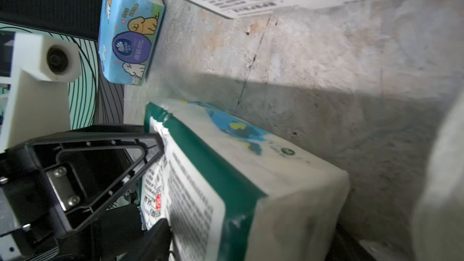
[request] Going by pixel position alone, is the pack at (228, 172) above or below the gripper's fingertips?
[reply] above
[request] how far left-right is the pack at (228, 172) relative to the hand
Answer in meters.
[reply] left: 0.005 m
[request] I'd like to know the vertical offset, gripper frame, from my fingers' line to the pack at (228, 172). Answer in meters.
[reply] up: 0.038 m
